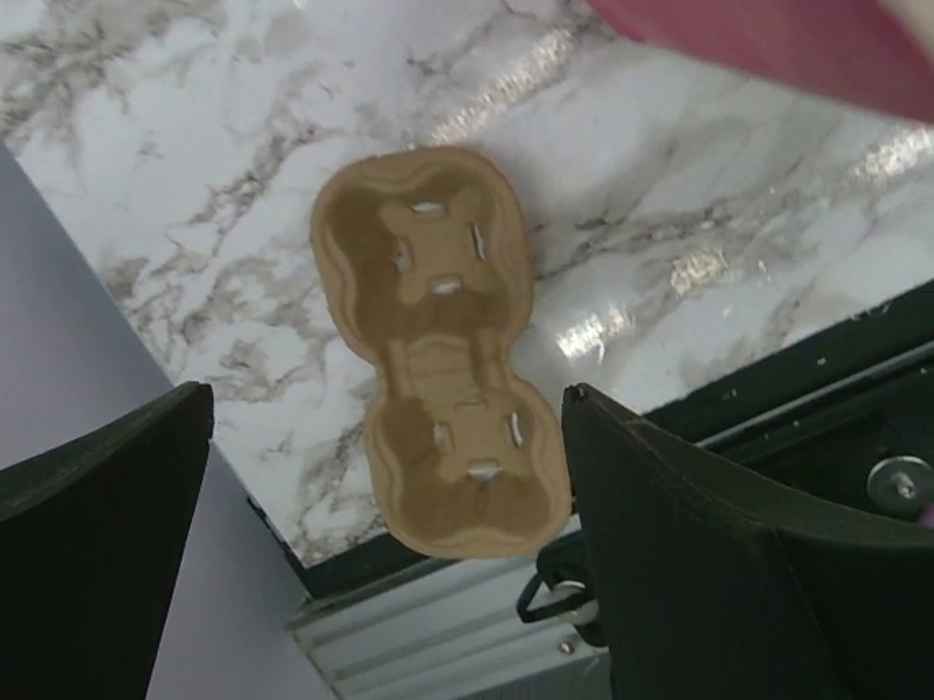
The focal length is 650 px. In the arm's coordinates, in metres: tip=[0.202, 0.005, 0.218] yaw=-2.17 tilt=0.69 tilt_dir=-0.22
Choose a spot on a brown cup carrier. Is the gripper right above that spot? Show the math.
Brown cup carrier: at (417, 232)
Spot straight below the gripper: (502, 274)
Gap right in the picture ≈ -0.052 m
Gap up in the picture ≈ 0.014 m
Picture right, in the arm's axes = (cos(yaw), sin(yaw)) = (cos(-2.17), sin(-2.17)) = (-0.564, -0.826)
Picture up, in the arm's axes = (-sin(yaw), cos(yaw)) = (0.826, -0.564)
Move = gap right * picture right + gap up * picture up = -0.052 * (-0.564, -0.826) + 0.014 * (0.826, -0.564) = (0.041, 0.035) m
Goal = tip + move = (0.202, 0.005) + (0.041, 0.035) = (0.243, 0.040) m
Length of the move = sqrt(0.041^2 + 0.035^2) = 0.054 m
Lined up (within 0.02 m)? 0.054 >= 0.02, so no
